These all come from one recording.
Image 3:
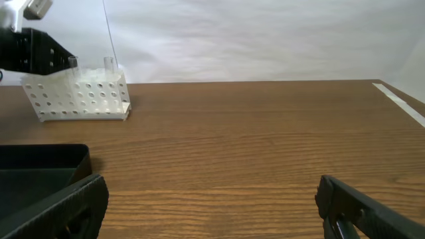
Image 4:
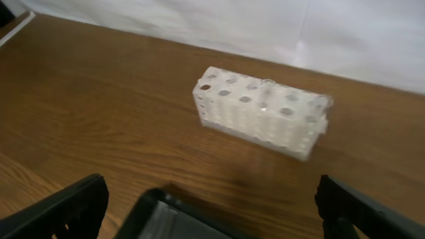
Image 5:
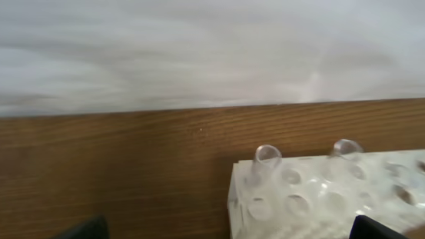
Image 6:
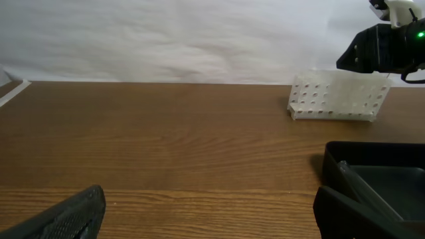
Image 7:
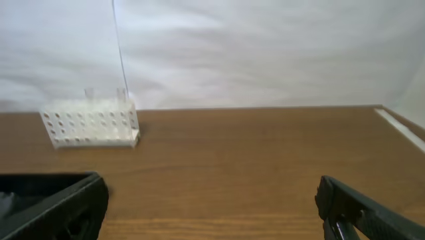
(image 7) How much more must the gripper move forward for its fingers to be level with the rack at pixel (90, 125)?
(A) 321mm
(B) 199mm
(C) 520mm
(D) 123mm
(A) 321mm
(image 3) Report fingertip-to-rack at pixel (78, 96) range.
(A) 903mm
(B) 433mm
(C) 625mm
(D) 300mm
(B) 433mm
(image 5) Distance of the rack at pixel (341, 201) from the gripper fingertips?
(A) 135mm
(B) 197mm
(A) 135mm
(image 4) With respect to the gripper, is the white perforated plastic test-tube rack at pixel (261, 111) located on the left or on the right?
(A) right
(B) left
(A) right
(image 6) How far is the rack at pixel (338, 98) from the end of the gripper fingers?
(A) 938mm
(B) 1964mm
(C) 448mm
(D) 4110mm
(C) 448mm
